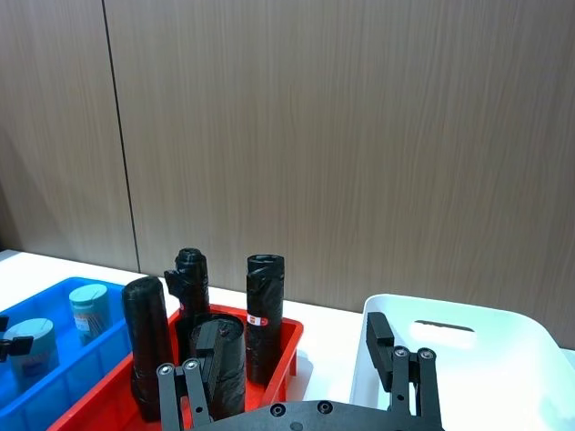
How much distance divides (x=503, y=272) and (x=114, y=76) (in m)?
0.71

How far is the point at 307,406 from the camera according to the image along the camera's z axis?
0.10 meters

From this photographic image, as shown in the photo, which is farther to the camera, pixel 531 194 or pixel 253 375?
pixel 531 194

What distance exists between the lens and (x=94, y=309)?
19.43 inches

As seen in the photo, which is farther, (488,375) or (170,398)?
(488,375)

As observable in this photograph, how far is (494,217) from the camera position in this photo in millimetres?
508

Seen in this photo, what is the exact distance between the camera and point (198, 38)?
0.56 metres

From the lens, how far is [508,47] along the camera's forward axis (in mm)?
443

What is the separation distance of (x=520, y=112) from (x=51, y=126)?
2.637 feet

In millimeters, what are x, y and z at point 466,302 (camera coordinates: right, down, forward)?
(280, 136, 559)

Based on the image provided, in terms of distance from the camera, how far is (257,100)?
564mm

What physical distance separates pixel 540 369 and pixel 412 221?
0.795ft

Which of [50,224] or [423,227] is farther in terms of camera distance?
[50,224]

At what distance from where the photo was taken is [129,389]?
0.39 m

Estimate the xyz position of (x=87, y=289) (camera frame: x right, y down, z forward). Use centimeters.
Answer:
(-28.6, 10.6, 50.9)

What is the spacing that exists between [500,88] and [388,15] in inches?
6.91

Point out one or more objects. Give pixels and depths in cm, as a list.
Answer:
- white box [451,311]: 43.0 cm

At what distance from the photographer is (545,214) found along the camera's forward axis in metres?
0.49
